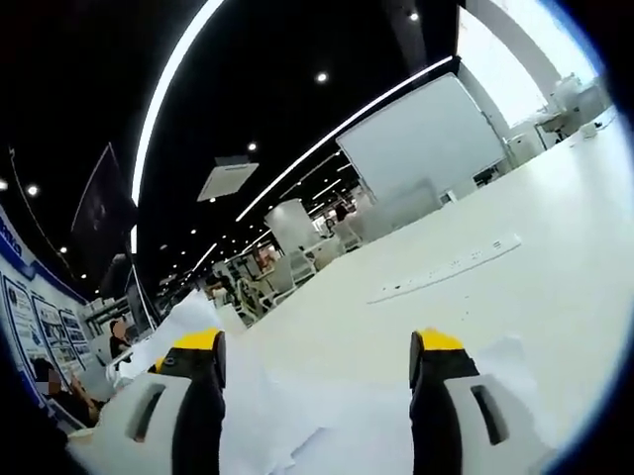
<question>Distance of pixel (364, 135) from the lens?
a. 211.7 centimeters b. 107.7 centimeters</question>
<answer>b</answer>
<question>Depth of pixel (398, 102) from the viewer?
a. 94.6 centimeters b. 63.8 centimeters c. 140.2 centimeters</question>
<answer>a</answer>
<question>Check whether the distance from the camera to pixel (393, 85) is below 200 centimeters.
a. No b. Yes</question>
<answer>a</answer>
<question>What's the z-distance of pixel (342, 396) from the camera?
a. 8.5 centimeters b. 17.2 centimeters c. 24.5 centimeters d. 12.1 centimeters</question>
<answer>b</answer>
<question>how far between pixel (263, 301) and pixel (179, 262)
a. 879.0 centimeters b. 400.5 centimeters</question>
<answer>b</answer>
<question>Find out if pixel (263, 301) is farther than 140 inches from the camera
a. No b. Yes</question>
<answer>a</answer>
